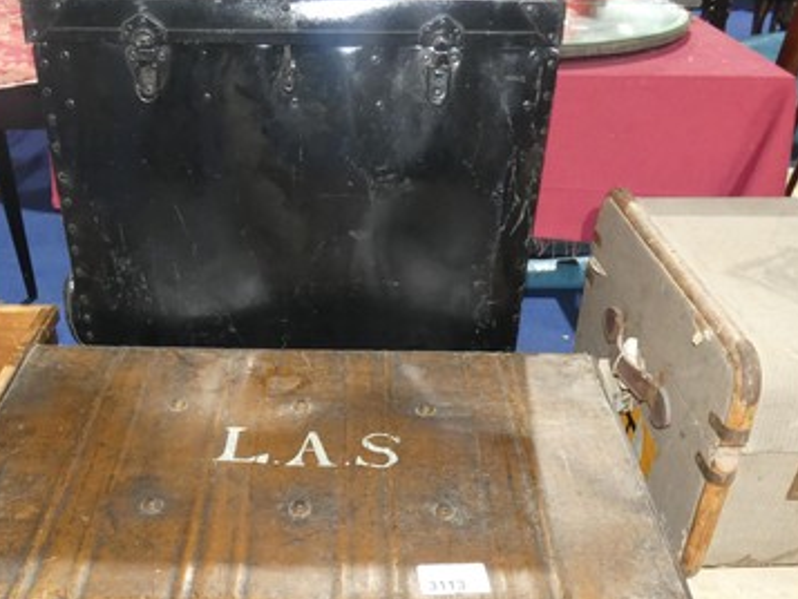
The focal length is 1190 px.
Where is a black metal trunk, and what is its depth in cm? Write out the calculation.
Location: (296, 148)
Edges: (50, 130), (537, 166)
Size in the image = √((537 − 50)² + (166 − 130)²) = 488 px
True size ≈ 50.8 cm
Distance from the camera = focal length × true size / size in the image = 1190 × 50.8 / 488 = 123.9 cm
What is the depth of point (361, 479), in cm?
110.1
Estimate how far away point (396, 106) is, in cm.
121.0
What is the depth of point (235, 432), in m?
1.16
